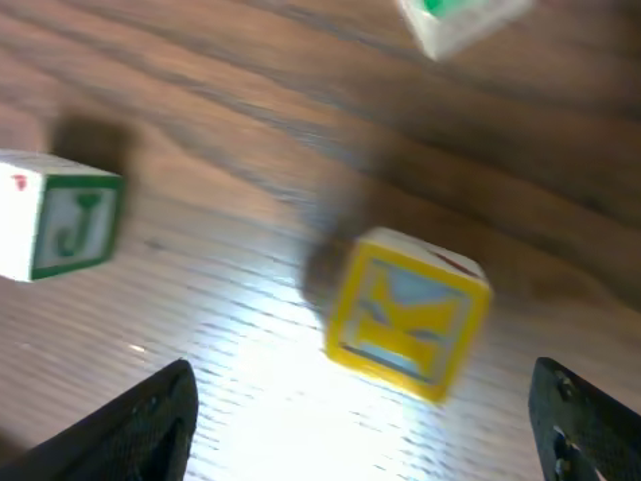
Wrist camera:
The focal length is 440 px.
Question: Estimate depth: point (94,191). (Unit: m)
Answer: 0.132 metres

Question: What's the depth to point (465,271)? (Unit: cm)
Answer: 10.0 centimetres

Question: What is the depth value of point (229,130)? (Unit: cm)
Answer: 13.1 centimetres

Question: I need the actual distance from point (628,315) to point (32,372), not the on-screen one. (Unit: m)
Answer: 0.190 metres

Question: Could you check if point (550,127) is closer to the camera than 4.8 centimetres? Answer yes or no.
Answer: no

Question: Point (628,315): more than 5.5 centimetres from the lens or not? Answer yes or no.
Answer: yes

